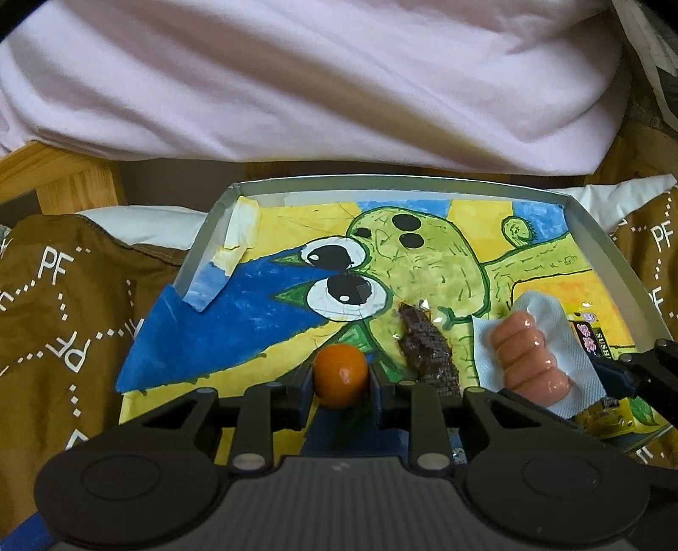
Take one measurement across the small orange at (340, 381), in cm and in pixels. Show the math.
Real span ≈ 3.0 cm
Opposite edges: (340, 343), (340, 408)
Span in the image = 408 − 343 = 65 px
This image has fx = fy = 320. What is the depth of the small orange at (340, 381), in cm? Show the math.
Depth = focal length × real span / span in the image = 320 × 3.0 / 65 = 14.8 cm
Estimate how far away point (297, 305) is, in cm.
21.3
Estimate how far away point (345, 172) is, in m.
0.29
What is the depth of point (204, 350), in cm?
18.2
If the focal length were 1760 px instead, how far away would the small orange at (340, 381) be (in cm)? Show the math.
Depth = focal length × real span / span in the image = 1760 × 3.0 / 65 = 81.2 cm
